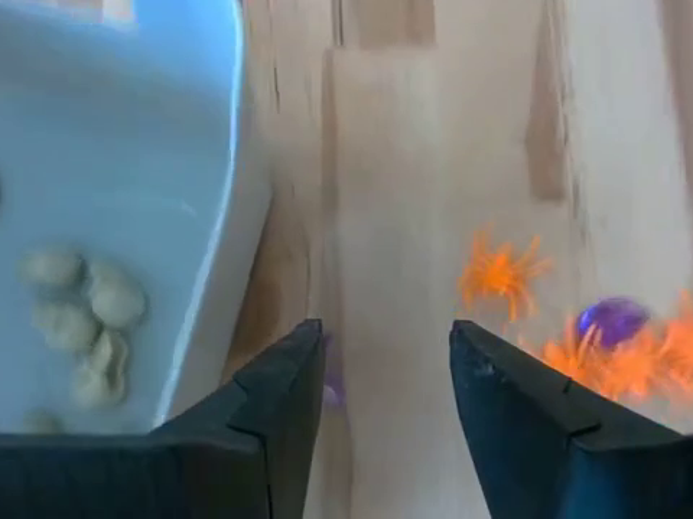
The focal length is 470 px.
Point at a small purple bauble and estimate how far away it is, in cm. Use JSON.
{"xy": [611, 319], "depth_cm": 15.8}
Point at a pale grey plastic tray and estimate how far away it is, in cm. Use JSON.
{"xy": [58, 173], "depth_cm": 16.8}
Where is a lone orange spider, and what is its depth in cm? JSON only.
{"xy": [503, 273], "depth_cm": 16.2}
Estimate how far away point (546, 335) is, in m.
0.158
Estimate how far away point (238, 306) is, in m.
0.158
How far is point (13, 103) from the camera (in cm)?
17.2
